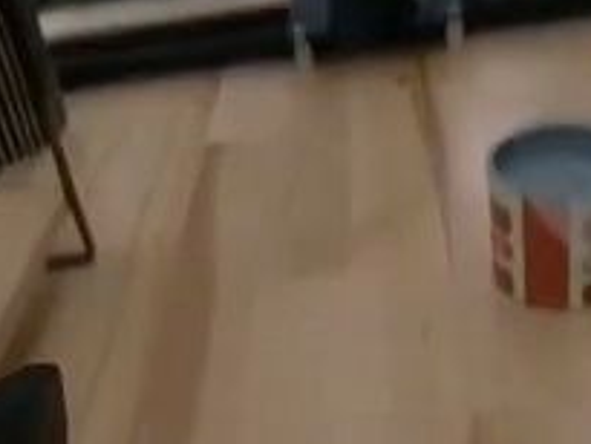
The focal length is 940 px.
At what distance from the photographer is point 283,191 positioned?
530 mm

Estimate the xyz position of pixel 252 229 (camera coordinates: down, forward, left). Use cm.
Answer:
(0.4, 50.1, 2.3)

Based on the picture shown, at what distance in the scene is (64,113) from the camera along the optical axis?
2.167ft

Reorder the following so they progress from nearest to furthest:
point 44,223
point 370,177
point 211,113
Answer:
point 44,223, point 370,177, point 211,113

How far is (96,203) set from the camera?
553 millimetres

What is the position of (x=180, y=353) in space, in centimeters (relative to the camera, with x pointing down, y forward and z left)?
(5.9, 42.1, 5.2)

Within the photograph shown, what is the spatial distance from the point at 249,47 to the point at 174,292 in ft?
0.93

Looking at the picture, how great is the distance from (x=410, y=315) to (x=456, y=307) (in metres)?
0.02

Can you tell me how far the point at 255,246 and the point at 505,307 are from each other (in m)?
0.14

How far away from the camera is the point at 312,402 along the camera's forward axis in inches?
14.91

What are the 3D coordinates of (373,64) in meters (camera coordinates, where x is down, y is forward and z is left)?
(-0.110, 0.662, -0.055)

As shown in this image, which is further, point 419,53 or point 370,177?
point 419,53

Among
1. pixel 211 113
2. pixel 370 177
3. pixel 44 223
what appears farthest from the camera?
pixel 211 113

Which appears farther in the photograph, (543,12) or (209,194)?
(543,12)

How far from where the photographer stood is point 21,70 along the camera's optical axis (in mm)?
593

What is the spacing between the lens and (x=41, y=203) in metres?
0.47

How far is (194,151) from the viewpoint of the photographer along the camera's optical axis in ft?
1.94

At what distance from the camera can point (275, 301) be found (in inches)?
17.38

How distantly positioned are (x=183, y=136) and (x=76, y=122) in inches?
3.87

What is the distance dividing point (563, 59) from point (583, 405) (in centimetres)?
33.0

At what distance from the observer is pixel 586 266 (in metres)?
0.38

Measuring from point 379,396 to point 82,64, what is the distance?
42.8 cm
